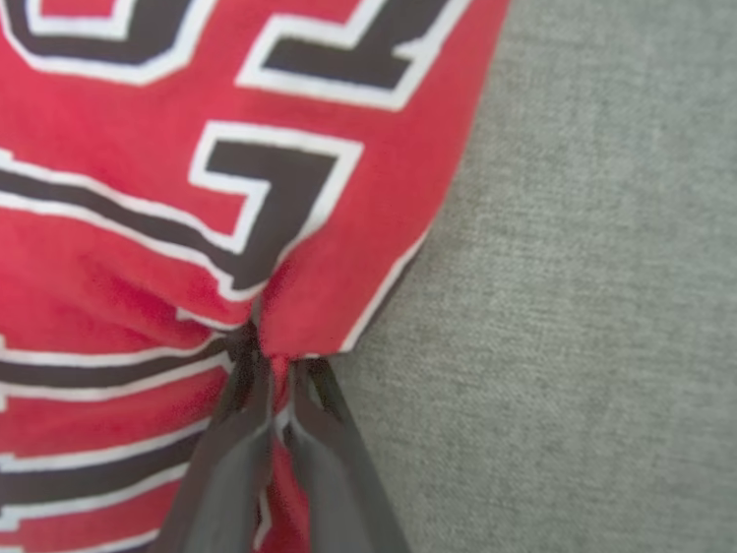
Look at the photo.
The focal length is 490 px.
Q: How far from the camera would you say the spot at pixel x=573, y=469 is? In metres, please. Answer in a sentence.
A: The camera sees the spot at pixel x=573, y=469 at a depth of 0.095 m.
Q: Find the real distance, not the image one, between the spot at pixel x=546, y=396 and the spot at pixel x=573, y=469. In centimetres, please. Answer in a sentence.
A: Measured in 3D, the distance from the spot at pixel x=546, y=396 to the spot at pixel x=573, y=469 is 1.6 cm.
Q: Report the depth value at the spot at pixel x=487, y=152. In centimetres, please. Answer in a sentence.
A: From the viewpoint of this photo, the spot at pixel x=487, y=152 is 9.4 cm away.
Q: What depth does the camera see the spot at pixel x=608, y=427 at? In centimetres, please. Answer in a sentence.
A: The z-distance from the camera to the spot at pixel x=608, y=427 is 9.5 cm.
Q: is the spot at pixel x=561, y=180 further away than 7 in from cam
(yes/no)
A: no
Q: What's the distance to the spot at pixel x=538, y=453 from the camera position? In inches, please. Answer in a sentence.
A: From the lens, the spot at pixel x=538, y=453 is about 3.7 in away.
